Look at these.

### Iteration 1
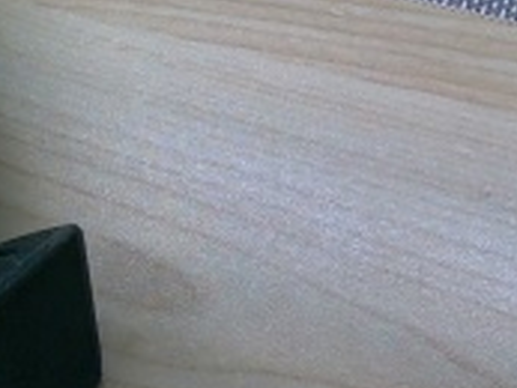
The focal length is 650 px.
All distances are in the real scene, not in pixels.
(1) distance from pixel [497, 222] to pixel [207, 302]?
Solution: 48 millimeters

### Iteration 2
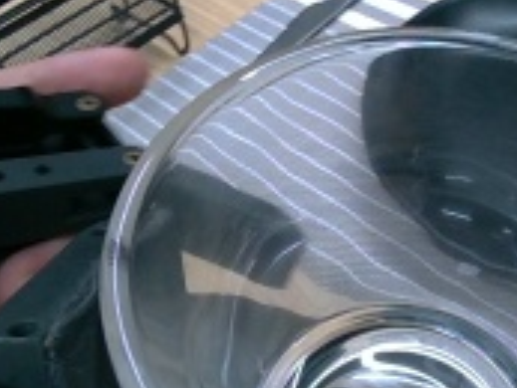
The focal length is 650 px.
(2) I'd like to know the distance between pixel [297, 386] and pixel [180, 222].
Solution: 51 millimeters
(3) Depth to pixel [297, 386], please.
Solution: 128 millimeters
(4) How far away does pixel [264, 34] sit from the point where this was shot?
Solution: 410 millimeters
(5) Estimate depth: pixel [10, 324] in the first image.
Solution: 72 millimeters
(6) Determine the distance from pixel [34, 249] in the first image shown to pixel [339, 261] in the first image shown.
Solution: 45 millimeters
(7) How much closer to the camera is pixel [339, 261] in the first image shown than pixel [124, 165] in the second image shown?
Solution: 67 millimeters
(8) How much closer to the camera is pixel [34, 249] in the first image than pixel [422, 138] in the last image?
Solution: 33 millimeters
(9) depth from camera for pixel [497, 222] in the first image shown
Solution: 102 millimeters
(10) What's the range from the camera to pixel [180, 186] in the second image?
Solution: 95 millimeters
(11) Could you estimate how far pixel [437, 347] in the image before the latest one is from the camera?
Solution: 94 millimeters
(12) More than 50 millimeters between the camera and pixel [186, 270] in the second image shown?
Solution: yes
